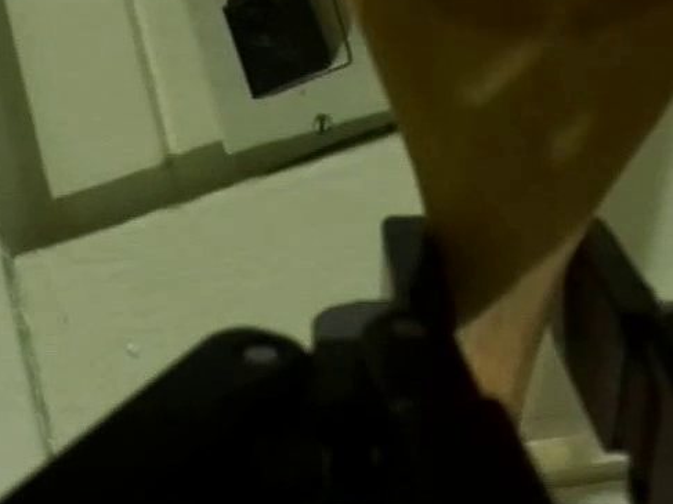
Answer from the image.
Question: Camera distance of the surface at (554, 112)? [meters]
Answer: Estimated at 0.147m.

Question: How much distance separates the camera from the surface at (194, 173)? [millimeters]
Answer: Close to 356mm.

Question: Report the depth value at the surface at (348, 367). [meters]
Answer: Close to 0.129m.

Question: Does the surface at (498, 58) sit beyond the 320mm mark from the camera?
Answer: No.

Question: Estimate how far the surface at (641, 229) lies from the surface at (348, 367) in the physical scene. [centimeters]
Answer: About 17.7cm, straight-line.

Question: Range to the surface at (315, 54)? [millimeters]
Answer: 317mm or so.

